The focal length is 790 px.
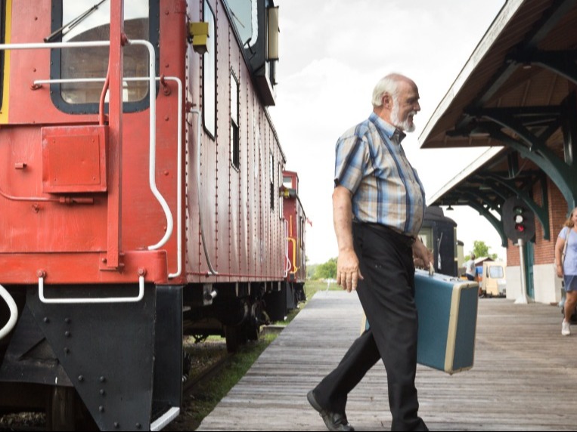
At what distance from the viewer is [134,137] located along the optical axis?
3.70 m

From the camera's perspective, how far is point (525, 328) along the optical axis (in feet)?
36.4

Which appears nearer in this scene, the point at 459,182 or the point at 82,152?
the point at 82,152

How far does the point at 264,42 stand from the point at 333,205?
4210mm

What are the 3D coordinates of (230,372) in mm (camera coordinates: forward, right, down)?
(8244, -615, 1644)

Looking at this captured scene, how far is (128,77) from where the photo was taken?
146 inches

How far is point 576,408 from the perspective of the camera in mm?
4644

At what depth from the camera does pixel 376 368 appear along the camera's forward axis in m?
6.34

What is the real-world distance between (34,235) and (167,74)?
105 cm

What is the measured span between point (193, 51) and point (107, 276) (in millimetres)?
1463

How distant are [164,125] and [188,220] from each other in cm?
49

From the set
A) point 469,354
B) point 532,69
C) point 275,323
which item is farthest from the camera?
point 275,323

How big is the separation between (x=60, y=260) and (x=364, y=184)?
53.6 inches

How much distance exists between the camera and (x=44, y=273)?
126 inches

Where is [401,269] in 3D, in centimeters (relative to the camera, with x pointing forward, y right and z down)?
(344, 48, 23)

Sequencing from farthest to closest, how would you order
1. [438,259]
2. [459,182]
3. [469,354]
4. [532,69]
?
[438,259], [459,182], [532,69], [469,354]

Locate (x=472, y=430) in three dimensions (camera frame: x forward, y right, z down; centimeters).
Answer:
(398, 90, 105)

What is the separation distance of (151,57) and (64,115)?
0.78m

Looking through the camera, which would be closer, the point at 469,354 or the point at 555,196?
the point at 469,354

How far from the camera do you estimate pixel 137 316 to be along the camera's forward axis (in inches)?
125

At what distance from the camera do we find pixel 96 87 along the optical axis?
150 inches

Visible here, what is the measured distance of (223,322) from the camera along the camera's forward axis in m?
7.96

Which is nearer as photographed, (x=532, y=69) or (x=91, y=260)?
(x=91, y=260)
